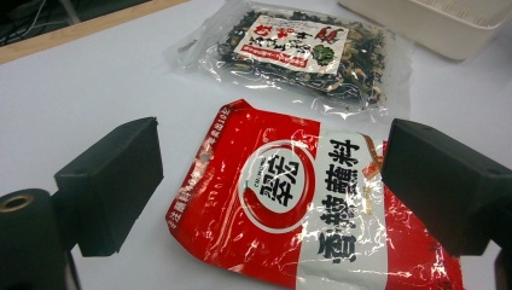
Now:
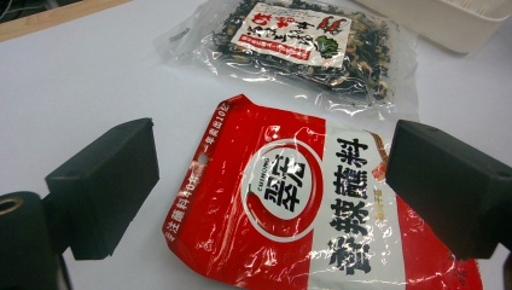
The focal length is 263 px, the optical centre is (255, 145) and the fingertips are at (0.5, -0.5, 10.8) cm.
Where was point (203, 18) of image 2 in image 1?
[209, 30]
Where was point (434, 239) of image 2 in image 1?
[417, 233]
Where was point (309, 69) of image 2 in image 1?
[306, 76]
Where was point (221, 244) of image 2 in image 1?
[219, 233]
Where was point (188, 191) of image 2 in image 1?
[190, 186]
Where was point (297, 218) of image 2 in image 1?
[290, 212]
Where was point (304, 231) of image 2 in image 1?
[296, 224]
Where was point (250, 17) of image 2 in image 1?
[252, 28]
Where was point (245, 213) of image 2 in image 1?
[241, 207]
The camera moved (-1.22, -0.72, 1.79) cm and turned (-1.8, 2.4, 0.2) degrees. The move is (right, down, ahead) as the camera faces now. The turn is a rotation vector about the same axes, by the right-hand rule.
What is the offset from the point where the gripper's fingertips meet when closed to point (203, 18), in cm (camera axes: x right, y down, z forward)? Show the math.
Same point in image 1: (209, 30)
Lens distortion: small
With the camera's turn undone = (209, 30) rotated by (1.8, -2.4, -0.2) degrees = (196, 19)
Disparity in x = 196 - 203 = -7 px, too small to triangulate
Depth ~ 31.9 cm
Right of the camera = (x - centre x) * depth / focal length = (203 - 255) * 31.9 / 263 = -6.3 cm
Down from the camera = (y - centre y) * depth / focal length = (18 - 145) * 31.9 / 263 = -15.4 cm
Offset = (right, down, depth) - fingertips = (-6.3, -15.4, 31.9) - (0.5, -0.5, 10.8) = (-6.8, -14.9, 21.1) cm
If I closed now, would that point be between the fingertips? no
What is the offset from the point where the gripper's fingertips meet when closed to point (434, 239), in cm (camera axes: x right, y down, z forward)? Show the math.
Same point in image 1: (417, 233)
Lens distortion: small
With the camera's turn undone = (417, 233) rotated by (1.8, -2.4, -0.2) degrees = (401, 221)
Disparity in x = 401 - 434 = -33 px
Pixels from centre = 401 - 255 = 146 px
Depth = (focal length * move right - pixels from centre * move ahead) / disparity = (263 * (-1.22) - 146 * 1.79) / (-33) = (-320.86 - 261.34) / (-33) = -582.2 / (-33) = 17.6 cm
Right of the camera ~ 12.1 cm
Down from the camera ~ 6.4 cm
Offset = (right, down, depth) - fingertips = (12.1, 6.4, 17.6) - (0.5, -0.5, 10.8) = (11.6, 6.9, 6.8) cm
If I closed now, would that point be between the fingertips? no
